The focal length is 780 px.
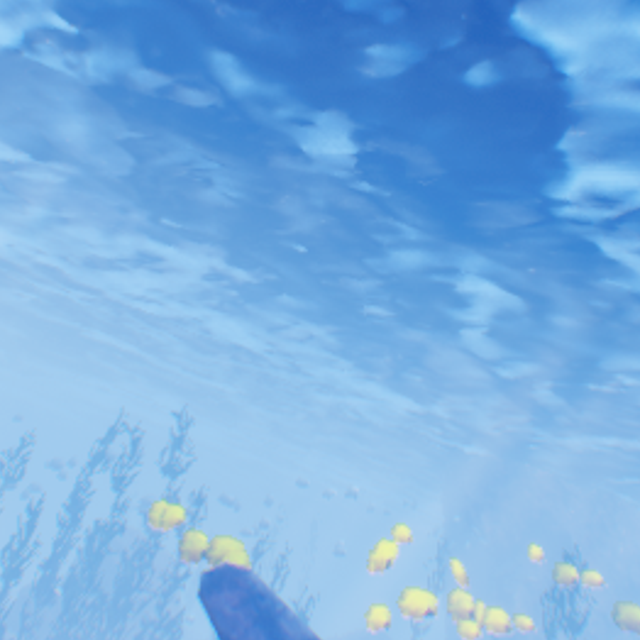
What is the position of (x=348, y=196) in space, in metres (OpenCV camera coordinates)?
(0.68, -3.08, 18.55)

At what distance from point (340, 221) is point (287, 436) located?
36115 millimetres

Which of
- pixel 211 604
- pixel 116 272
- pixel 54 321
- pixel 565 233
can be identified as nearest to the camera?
pixel 211 604

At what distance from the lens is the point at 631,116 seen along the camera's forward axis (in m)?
12.6

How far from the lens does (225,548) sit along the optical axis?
1253 centimetres

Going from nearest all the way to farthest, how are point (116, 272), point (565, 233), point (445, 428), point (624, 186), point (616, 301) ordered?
point (624, 186)
point (565, 233)
point (616, 301)
point (116, 272)
point (445, 428)

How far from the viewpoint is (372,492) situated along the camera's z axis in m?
68.1

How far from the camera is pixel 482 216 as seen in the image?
1747 cm

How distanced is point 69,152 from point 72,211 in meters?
4.69

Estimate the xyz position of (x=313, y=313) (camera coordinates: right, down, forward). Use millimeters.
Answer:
(-195, -448, 27971)

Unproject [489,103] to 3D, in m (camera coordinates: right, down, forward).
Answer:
(3.04, -3.91, 13.42)

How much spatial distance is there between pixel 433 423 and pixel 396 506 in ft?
117

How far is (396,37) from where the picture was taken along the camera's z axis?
12445 millimetres

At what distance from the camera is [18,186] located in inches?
978

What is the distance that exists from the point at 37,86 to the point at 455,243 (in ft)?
35.2

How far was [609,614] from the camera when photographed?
3835 centimetres

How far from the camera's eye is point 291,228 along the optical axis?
2139cm

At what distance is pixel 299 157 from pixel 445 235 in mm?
4195

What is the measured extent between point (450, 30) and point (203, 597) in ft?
28.9

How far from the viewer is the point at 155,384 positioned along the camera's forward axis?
169ft

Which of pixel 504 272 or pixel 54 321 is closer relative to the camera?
pixel 504 272

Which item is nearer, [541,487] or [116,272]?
[116,272]

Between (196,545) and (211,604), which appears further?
(196,545)
